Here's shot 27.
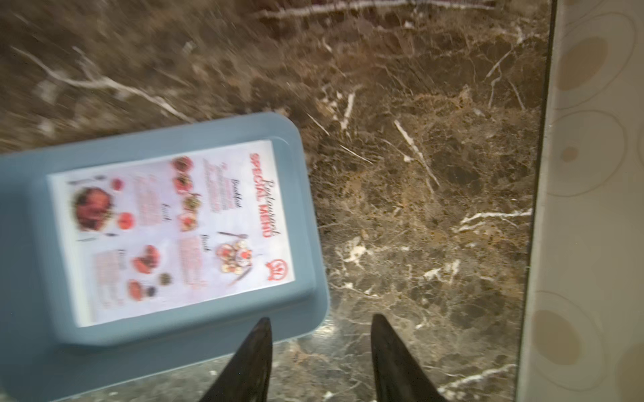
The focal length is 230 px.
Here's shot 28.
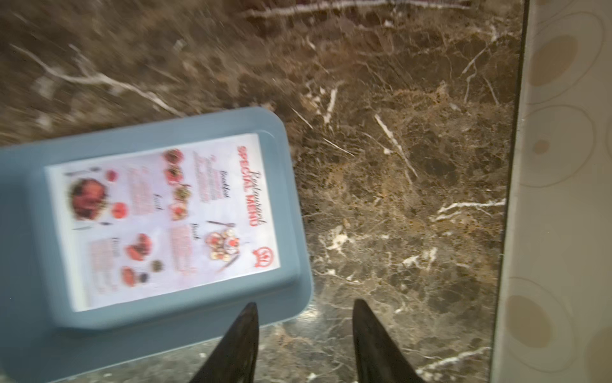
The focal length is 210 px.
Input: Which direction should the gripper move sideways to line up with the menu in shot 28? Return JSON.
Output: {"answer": "left"}
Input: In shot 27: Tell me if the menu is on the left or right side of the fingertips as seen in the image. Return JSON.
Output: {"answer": "left"}
